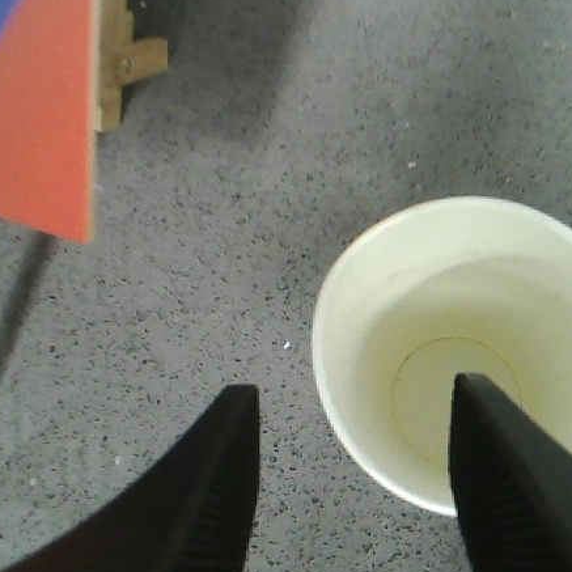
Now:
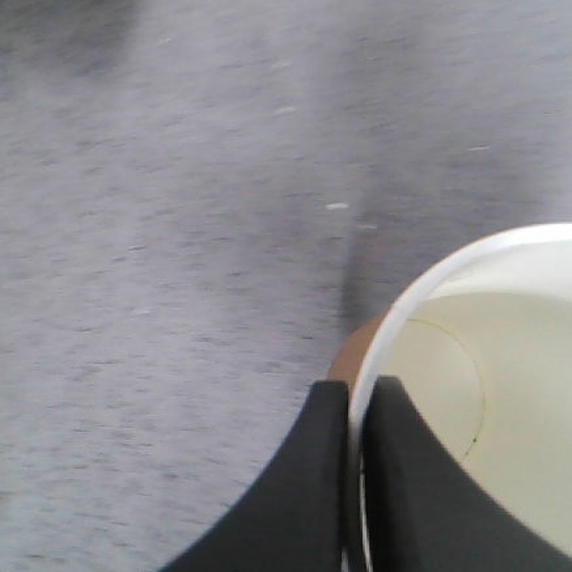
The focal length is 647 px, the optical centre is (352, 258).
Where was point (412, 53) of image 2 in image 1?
[527, 111]
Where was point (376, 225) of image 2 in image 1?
hidden
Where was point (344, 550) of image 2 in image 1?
on the gripper
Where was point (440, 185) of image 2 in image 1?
hidden
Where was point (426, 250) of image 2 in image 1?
hidden
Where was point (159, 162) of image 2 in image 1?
[299, 212]
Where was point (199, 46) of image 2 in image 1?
[334, 111]
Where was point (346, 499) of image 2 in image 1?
on the gripper
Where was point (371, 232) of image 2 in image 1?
hidden
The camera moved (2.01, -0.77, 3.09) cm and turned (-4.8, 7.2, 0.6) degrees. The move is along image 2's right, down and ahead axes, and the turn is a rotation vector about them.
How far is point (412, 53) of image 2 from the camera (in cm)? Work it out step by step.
In image 1: (527, 111)
Lens distortion: small
With the camera's turn undone = (527, 111) rotated by (4.8, -7.2, -0.6) degrees = (443, 56)
Parallax in x = 443 − 412 = 31 px
Pixels from centre = 443 − 352 = 91 px
Depth = (focal length × move right − pixels from centre × move ahead) / parallax = (647 × 2.01 − 91 × 3.09) / 31 = (1300.47 − 281.19) / 31 = 1019.28 / 31 = 32.9 cm
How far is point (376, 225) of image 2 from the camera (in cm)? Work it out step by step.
In image 1: hidden, so can't triangulate
Depth ≈ 30.5 cm
